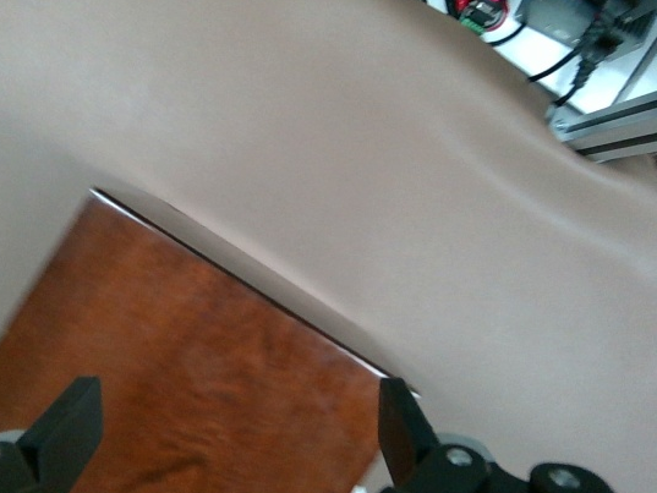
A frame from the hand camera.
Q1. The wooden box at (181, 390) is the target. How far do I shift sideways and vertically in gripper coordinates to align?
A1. 4.8 centimeters to the left; 6.3 centimeters down

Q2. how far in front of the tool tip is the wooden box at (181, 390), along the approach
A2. 14.6 centimeters

